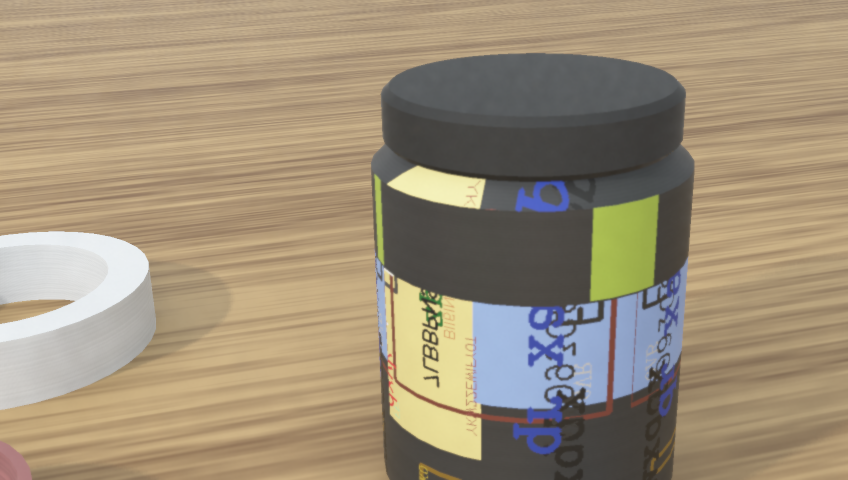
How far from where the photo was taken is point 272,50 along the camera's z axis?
36.15 inches

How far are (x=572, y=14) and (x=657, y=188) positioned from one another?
0.862m

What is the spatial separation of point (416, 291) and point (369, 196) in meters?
0.289

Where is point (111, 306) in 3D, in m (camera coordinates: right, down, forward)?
(-0.108, 0.023, 0.355)

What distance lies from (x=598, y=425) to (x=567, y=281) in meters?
0.040

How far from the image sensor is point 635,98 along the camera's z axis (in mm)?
237

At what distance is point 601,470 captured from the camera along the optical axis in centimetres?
25.3

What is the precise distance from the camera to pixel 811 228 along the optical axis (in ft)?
1.555

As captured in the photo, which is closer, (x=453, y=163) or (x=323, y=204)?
(x=453, y=163)

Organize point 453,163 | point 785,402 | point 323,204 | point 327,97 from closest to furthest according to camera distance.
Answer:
point 453,163
point 785,402
point 323,204
point 327,97

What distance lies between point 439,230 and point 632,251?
44 millimetres

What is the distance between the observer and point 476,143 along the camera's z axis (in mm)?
227

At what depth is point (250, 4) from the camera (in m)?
1.188

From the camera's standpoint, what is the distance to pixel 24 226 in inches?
19.82

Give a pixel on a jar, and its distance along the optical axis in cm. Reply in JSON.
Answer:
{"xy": [531, 268], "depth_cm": 23.1}

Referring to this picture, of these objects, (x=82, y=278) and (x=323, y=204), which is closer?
(x=82, y=278)

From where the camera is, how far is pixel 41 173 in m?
0.585

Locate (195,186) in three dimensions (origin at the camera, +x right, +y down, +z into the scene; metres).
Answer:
(-0.123, -0.029, 0.556)
